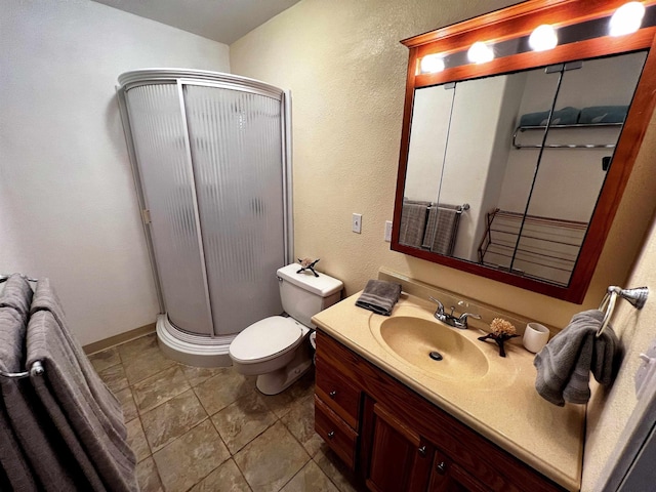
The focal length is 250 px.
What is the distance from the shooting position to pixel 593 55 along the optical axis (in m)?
0.75

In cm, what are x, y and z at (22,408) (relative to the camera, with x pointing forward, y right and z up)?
(52, -63, -33)

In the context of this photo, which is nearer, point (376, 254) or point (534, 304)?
point (534, 304)

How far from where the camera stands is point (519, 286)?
97 centimetres

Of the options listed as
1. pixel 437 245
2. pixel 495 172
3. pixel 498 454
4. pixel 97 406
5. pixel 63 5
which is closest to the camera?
pixel 498 454

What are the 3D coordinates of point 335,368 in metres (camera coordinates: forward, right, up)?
(1.10, 0.03, -0.54)

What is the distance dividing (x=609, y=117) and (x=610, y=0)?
31cm

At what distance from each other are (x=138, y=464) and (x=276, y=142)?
1999 millimetres

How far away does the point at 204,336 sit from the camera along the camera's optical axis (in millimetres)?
1966

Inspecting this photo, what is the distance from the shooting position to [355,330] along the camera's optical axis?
104 centimetres

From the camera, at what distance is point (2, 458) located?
50 centimetres

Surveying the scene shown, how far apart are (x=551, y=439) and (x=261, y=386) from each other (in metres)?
1.54

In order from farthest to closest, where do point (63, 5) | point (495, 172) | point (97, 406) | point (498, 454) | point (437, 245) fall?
point (63, 5) → point (437, 245) → point (495, 172) → point (97, 406) → point (498, 454)

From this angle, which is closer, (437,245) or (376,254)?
(437,245)

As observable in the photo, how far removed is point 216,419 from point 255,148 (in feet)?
5.63

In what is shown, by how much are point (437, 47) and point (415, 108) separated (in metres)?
0.22

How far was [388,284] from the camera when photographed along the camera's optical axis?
4.30 feet

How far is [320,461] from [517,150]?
1.70 meters

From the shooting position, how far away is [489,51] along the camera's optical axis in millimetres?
915

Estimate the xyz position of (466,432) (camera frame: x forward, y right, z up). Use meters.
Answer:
(0.71, 0.39, -0.53)

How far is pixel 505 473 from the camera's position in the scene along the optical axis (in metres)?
0.66

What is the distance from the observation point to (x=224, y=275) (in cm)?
182

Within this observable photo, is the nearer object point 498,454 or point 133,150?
point 498,454
